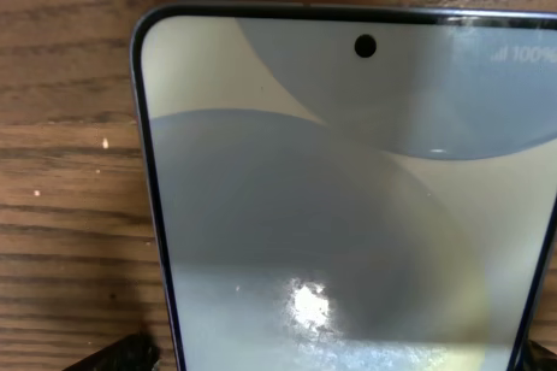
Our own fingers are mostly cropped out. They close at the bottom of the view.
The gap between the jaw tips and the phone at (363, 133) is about 0.056 m.
